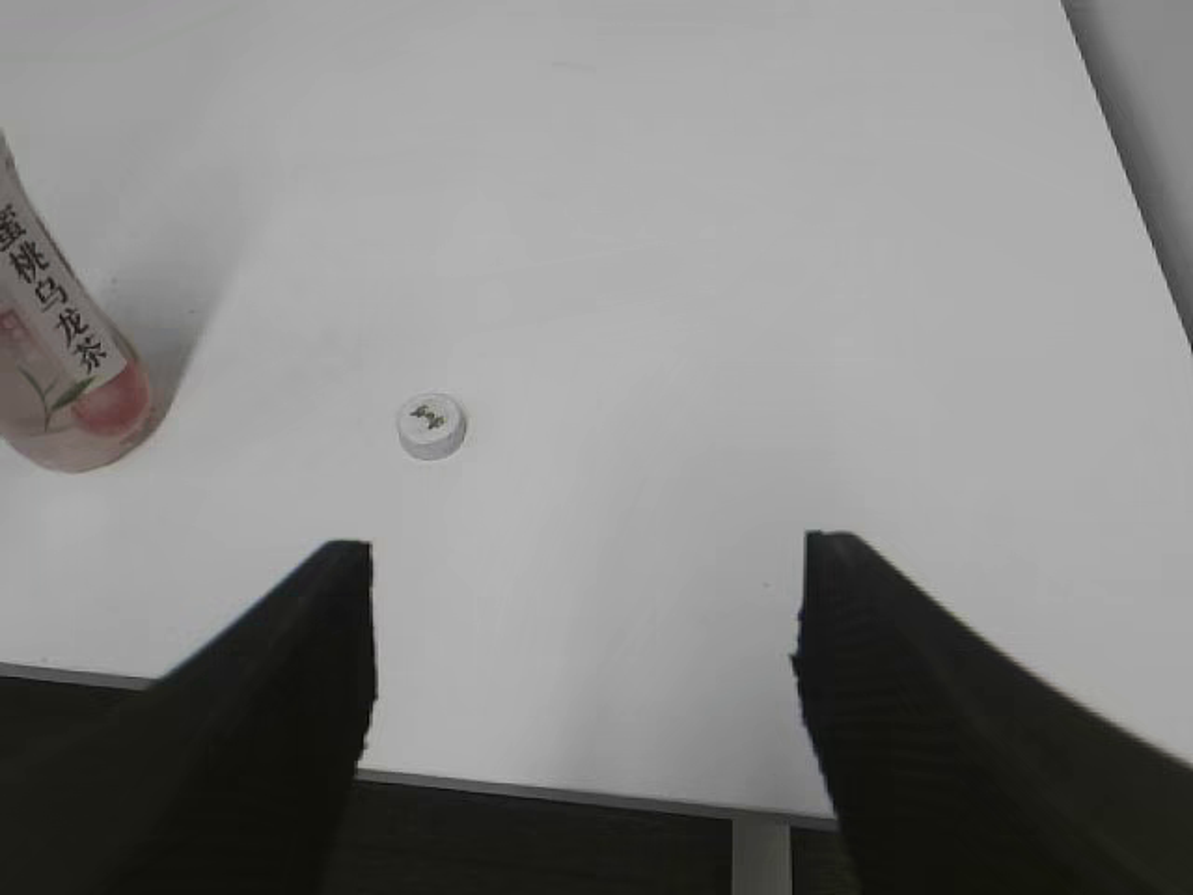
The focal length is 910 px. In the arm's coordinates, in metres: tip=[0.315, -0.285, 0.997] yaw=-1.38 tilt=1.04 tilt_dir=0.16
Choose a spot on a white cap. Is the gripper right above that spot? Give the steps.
White cap: pixel (433, 424)
Going straight down, the gripper lands at: (549, 890)
Error right in the picture ≈ -0.056 m
Error up in the picture ≈ 0.187 m
Picture right, in the arm's axes = (cos(yaw), sin(yaw)) = (cos(-1.38), sin(-1.38)) = (0.190, -0.982)
Picture up, in the arm's axes = (-sin(yaw), cos(yaw)) = (0.982, 0.190)
Move = error right × picture right + error up × picture up = -0.056 × (0.190, -0.982) + 0.187 × (0.982, 0.190) = (0.173, 0.091) m
Goal = tip + move = (0.315, -0.285) + (0.173, 0.091) = (0.488, -0.194) m
Length of the move = √(0.173² + 0.091²) = 0.195 m
Lined up (within 0.02 m)? 0.195 ≥ 0.02, so no
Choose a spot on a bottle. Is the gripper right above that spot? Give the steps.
Bottle: pixel (77, 399)
Going straight down, the gripper lands at: (549, 890)
Error right in the picture ≈ -0.195 m
Error up in the picture ≈ 0.177 m
Picture right, in the arm's axes = (cos(yaw), sin(yaw)) = (cos(-1.38), sin(-1.38)) = (0.190, -0.982)
Picture up, in the arm's axes = (-sin(yaw), cos(yaw)) = (0.982, 0.190)
Move = error right × picture right + error up × picture up = -0.195 × (0.190, -0.982) + 0.177 × (0.982, 0.190) = (0.137, 0.225) m
Goal = tip + move = (0.315, -0.285) + (0.137, 0.225) = (0.452, -0.060) m
Length of the move = √(0.137² + 0.225²) = 0.263 m
Lined up (within 0.02 m)? 0.263 ≥ 0.02, so no
